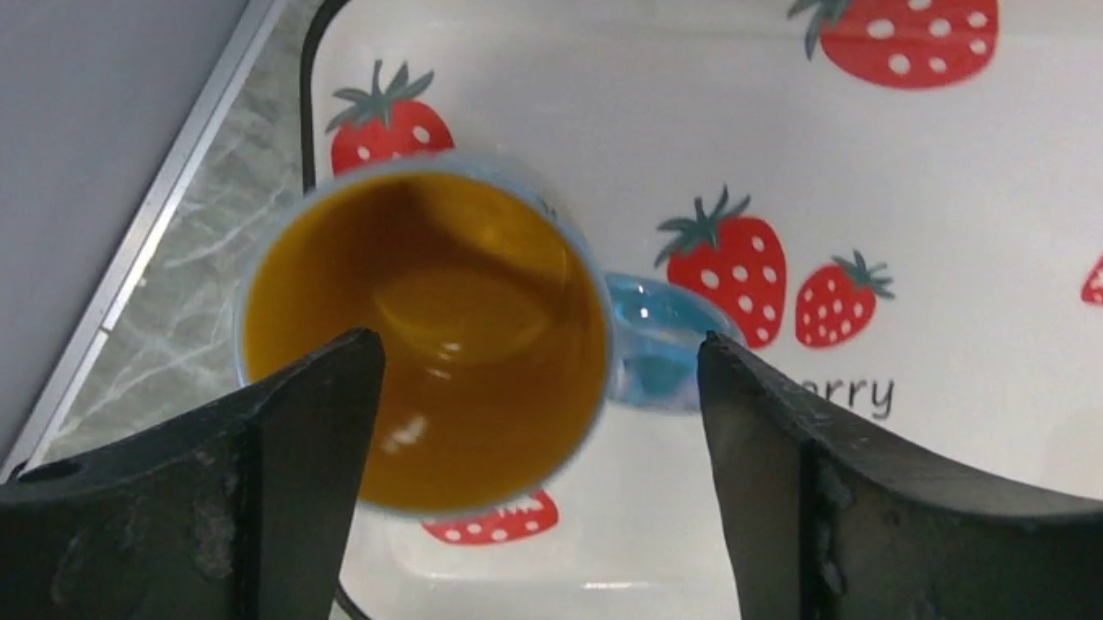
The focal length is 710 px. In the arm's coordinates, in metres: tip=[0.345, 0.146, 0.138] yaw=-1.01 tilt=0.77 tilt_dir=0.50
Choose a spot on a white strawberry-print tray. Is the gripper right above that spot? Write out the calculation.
White strawberry-print tray: pixel (1017, 157)
Going straight down, the gripper lands at: (531, 264)
Error right in the image ≈ 0.190 m
Error up in the image ≈ 0.043 m
Image right, in the arm's axes = (cos(yaw), sin(yaw)) = (cos(-1.01), sin(-1.01)) = (0.532, -0.847)
Image up, in the arm's axes = (-sin(yaw), cos(yaw)) = (0.847, 0.532)
Move = error right * image right + error up * image up = 0.190 * (0.532, -0.847) + 0.043 * (0.847, 0.532) = (0.138, -0.138) m
Target = tip + move = (0.345, 0.146) + (0.138, -0.138) = (0.483, 0.008) m
Length of the move = sqrt(0.138^2 + (-0.138)^2) = 0.195 m
Lined up (within 0.02 m)? 0.195 >= 0.02, so no
